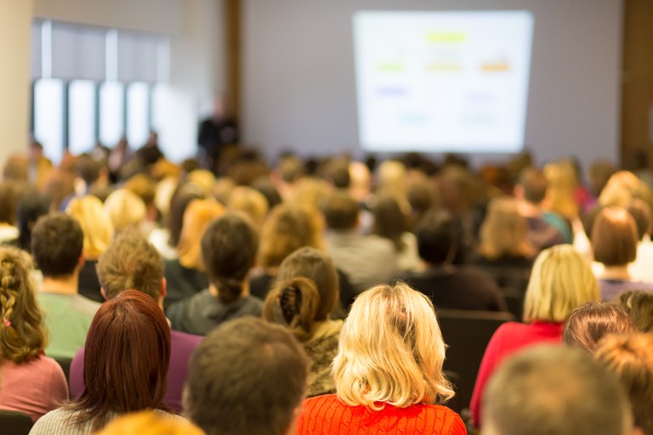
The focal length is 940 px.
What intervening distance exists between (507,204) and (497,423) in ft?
16.7

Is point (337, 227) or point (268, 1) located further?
point (268, 1)

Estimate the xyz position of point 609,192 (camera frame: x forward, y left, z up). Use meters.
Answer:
(7.07, -2.12, 0.19)

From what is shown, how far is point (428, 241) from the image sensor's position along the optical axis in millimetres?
5301

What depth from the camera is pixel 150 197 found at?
289 inches

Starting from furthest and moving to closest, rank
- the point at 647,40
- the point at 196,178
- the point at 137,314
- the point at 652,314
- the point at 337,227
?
the point at 647,40 → the point at 196,178 → the point at 337,227 → the point at 652,314 → the point at 137,314

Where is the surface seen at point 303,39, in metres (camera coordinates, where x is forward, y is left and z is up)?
(16.69, 0.40, 3.15)

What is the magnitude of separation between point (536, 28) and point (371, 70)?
2844 mm

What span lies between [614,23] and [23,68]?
979 centimetres

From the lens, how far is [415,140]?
16.3m

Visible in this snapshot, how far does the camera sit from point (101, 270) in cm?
372

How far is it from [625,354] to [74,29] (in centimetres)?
1203

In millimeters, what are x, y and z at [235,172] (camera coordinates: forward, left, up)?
(10258, 983, 485)

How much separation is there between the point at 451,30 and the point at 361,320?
13.9 meters

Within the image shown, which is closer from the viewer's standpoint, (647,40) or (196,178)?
(196,178)

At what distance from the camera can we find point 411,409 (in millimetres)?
2596

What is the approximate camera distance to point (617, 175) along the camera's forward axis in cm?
829

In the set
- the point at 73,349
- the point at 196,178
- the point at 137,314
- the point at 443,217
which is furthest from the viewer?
the point at 196,178

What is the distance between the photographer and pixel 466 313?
4723 mm

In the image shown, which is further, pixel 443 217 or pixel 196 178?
pixel 196 178

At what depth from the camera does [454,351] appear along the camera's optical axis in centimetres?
471

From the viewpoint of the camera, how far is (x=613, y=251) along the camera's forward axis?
476cm

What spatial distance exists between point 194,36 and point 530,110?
5.77 m
